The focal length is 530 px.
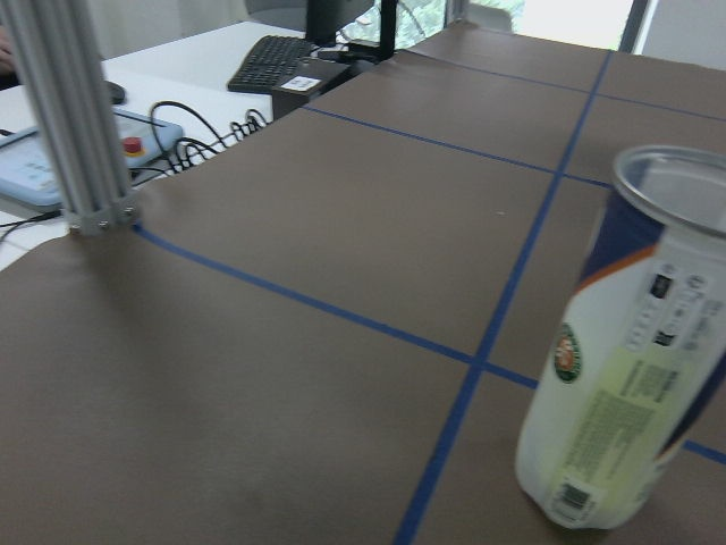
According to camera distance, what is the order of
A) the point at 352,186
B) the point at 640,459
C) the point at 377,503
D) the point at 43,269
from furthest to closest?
the point at 352,186, the point at 43,269, the point at 377,503, the point at 640,459

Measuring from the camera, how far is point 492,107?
918mm

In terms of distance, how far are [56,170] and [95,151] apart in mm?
38

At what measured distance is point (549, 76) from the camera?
1.112 m

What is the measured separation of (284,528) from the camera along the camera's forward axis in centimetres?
29.8

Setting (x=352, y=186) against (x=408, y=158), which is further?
(x=408, y=158)

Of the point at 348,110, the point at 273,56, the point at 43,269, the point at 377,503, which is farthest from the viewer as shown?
the point at 273,56

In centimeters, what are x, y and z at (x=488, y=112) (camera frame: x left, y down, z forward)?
(-21.3, -27.5, 89.4)

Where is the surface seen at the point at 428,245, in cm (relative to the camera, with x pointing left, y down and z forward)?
(-6.8, -3.0, 54.7)

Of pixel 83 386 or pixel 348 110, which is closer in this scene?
pixel 83 386

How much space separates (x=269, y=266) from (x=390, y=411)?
19.6 centimetres

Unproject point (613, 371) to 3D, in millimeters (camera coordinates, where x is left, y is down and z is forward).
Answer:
(-111, 43, 233)

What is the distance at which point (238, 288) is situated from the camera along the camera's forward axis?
18.33 inches

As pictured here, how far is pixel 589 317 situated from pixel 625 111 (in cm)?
88.0

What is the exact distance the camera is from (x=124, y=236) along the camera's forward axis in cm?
51.6

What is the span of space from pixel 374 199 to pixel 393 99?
0.361 m

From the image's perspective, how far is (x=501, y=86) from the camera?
102.3 cm

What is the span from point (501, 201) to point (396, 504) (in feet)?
1.387

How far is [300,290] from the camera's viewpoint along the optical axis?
471 millimetres

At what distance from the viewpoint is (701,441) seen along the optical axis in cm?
37.1

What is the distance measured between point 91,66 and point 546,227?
1.571ft

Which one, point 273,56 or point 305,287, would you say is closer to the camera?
point 305,287

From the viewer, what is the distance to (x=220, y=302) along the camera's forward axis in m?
0.448
